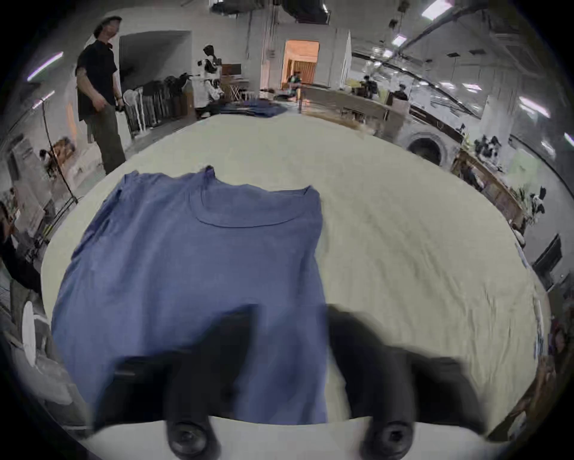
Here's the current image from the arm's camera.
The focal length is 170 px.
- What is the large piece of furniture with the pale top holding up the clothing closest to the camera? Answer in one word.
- Table
- Give the depth of the shirt at pixel column 191, row 264 relative to the camera.
- 17 cm.
- Camera-to-surface at column 381, row 160 range?
- The camera is 45 cm from the surface at column 381, row 160.
- Check: the surface at column 278, row 154 nearer than 54 cm to camera? Yes or no?
- Yes.
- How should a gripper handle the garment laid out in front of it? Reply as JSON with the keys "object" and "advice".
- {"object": "blue shirt", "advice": "Pinch the fabric gently at an edge or shoulder and lift slowly so it does not bunch up or drag."}
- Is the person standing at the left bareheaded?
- No, they're wearing a cap.
- How far off is the surface at column 242, row 127 from whoever took this picture?
- About 49 cm from the camera.
